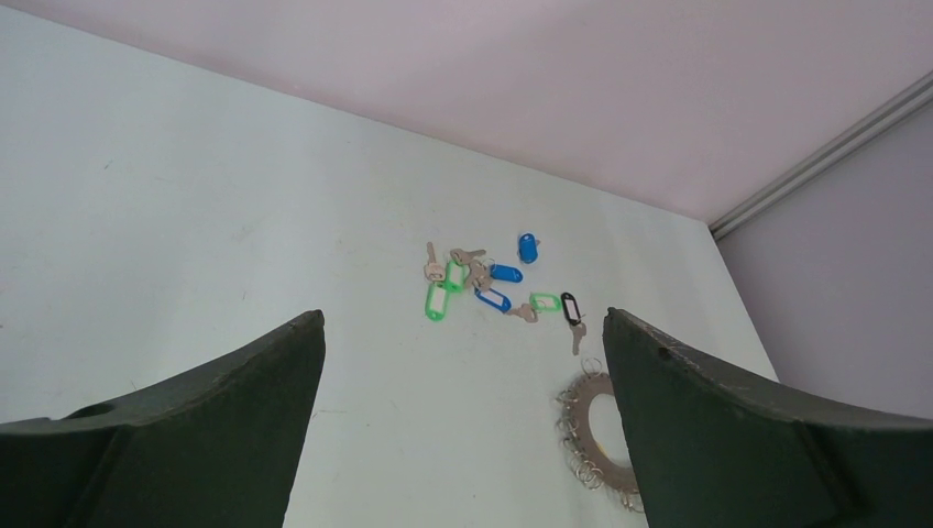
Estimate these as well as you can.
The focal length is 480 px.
Lining my fingers up with the silver key seen at [436, 274] takes a sideways move of 3.7 centimetres left.
Looking down the gripper's axis, the fingertips are behind the silver key seen at [436, 274] by 26.2 centimetres.
